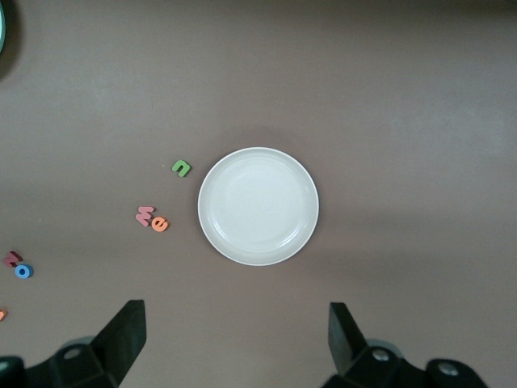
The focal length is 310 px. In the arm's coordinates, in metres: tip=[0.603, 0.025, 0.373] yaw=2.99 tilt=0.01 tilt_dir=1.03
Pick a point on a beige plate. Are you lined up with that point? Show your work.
Beige plate: pixel (258, 206)
Spot straight below the gripper: (253, 202)
Error right in the picture ≈ 0.009 m
Error up in the picture ≈ -0.007 m
Picture right, in the arm's axes = (cos(yaw), sin(yaw)) = (cos(2.99), sin(2.99)) = (-0.989, 0.151)
Picture up, in the arm's axes = (-sin(yaw), cos(yaw)) = (-0.151, -0.989)
Move = error right · picture right + error up · picture up = 0.009 · (-0.989, 0.151) + (-0.007) · (-0.151, -0.989) = (-0.008, 0.008) m
New position = tip + move = (0.603, 0.025) + (-0.008, 0.008) = (0.595, 0.033) m
Distance to move = √((-0.008)² + 0.008²) = 0.011 m
Lined up (within 0.02 m)? 0.011 < 0.02, so yes
